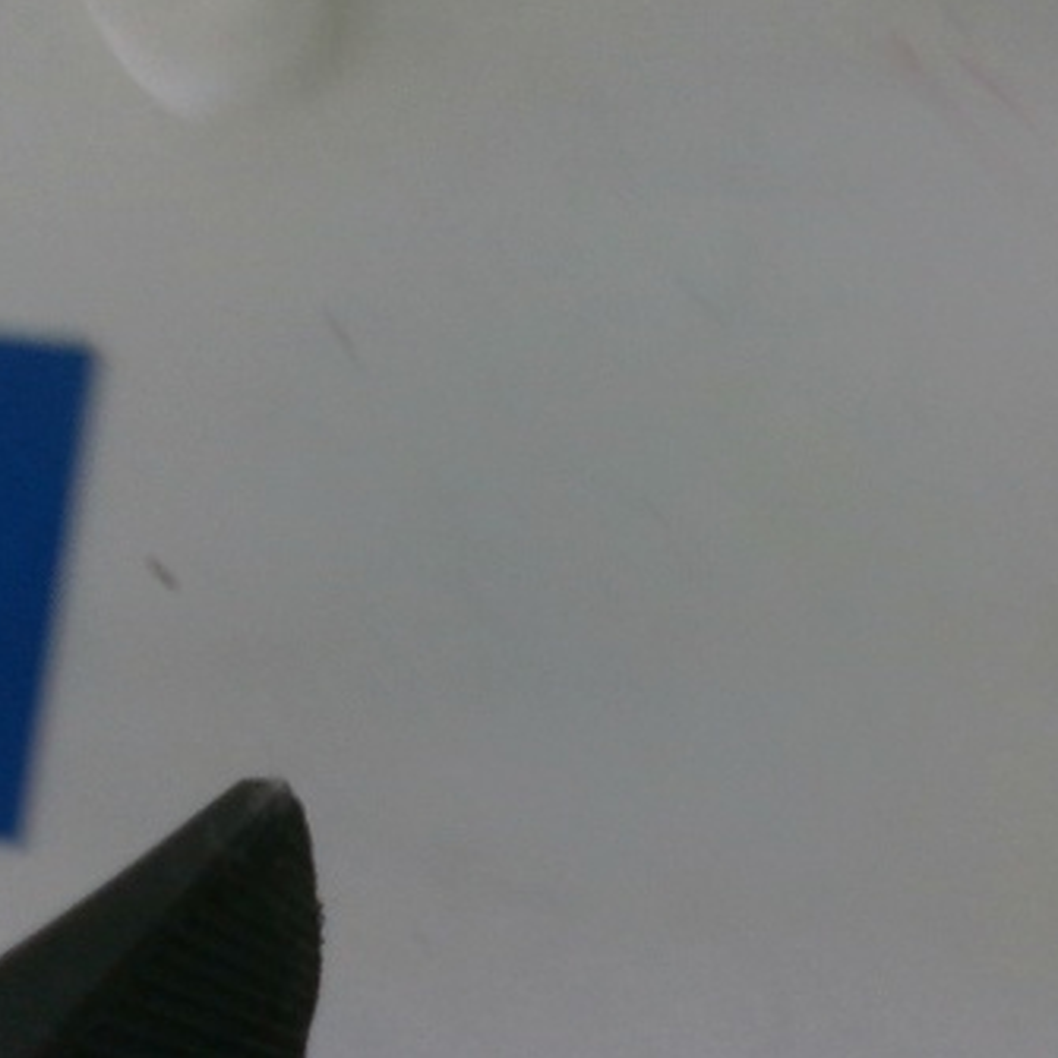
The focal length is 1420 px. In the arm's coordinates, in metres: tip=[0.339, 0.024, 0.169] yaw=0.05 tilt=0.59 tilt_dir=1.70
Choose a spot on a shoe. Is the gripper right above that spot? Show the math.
Shoe: at (203, 7)
Where the gripper would land: (745, 871)
Error right in the picture: about -0.116 m
Error up in the picture: about 0.185 m
Picture right, in the arm's axes = (cos(yaw), sin(yaw)) = (cos(0.05), sin(0.05)) = (0.999, 0.050)
Picture up, in the arm's axes = (-sin(yaw), cos(yaw)) = (-0.050, 0.999)
Move = error right * picture right + error up * picture up = -0.116 * (0.999, 0.050) + 0.185 * (-0.050, 0.999) = (-0.125, 0.179) m
Goal = tip + move = (0.339, 0.024) + (-0.125, 0.179) = (0.214, 0.203) m
Distance to move = sqrt((-0.125)^2 + 0.179^2) = 0.218 m
Lined up (within 0.02 m)? 0.218 >= 0.02, so no
